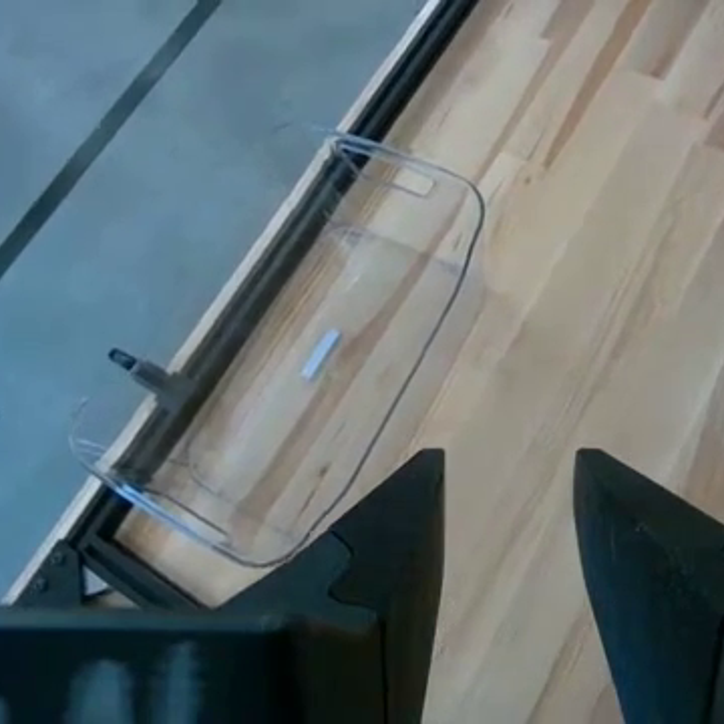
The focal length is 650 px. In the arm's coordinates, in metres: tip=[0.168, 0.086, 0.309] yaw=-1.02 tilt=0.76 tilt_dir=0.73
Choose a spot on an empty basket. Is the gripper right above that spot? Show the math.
Empty basket: pixel (304, 363)
Spot straight below the gripper: (567, 595)
Offset right in the image ≈ -0.182 m
Offset up in the image ≈ 0.167 m
Image right, in the arm's axes = (cos(yaw), sin(yaw)) = (cos(-1.02), sin(-1.02)) = (0.523, -0.852)
Image up, in the arm's axes = (-sin(yaw), cos(yaw)) = (0.852, 0.523)
Move = offset right × image right + offset up × image up = -0.182 × (0.523, -0.852) + 0.167 × (0.852, 0.523) = (0.047, 0.242) m
Goal = tip + move = (0.168, 0.086) + (0.047, 0.242) = (0.215, 0.328) m
Length of the move = √(0.047² + 0.242²) = 0.247 m
Lined up (within 0.02 m)? 0.247 ≥ 0.02, so no
